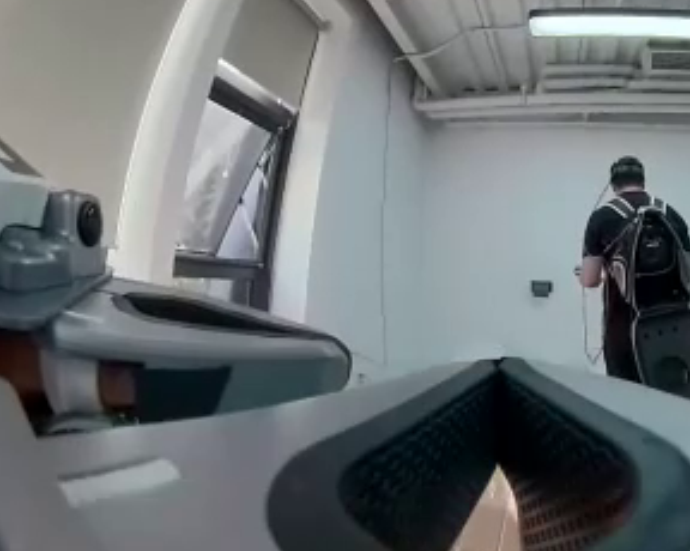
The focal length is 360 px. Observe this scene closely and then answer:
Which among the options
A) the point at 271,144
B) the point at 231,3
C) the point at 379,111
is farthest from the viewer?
the point at 379,111

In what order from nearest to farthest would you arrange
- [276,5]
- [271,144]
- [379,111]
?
1. [276,5]
2. [271,144]
3. [379,111]

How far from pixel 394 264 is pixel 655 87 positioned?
248.2 cm

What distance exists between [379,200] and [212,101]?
4.094 ft

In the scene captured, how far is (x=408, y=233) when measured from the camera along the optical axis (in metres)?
2.983

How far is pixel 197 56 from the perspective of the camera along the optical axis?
1221mm

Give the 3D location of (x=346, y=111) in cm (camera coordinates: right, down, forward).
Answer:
(-3.9, -93.9, 204.5)

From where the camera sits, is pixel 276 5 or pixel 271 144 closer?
pixel 276 5

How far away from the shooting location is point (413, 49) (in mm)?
2245

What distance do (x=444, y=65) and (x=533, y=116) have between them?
90.7 centimetres

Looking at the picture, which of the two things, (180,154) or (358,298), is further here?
(358,298)

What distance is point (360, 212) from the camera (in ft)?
7.696

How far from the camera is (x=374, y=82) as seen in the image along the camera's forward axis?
7.435ft

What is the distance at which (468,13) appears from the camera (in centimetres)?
193.3

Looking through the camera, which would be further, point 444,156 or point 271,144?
point 444,156

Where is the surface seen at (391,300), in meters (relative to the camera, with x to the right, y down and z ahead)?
(0.343, 0.195, 2.835)

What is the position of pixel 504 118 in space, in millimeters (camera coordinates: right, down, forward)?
(1333, -1375, 2765)

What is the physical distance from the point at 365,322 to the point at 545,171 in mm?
1922

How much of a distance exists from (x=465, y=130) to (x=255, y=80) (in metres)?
2.051

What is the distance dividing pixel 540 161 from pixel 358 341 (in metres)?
2.077

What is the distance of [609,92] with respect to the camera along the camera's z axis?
1.948m

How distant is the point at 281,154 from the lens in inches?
80.98

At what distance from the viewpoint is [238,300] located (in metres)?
2.174
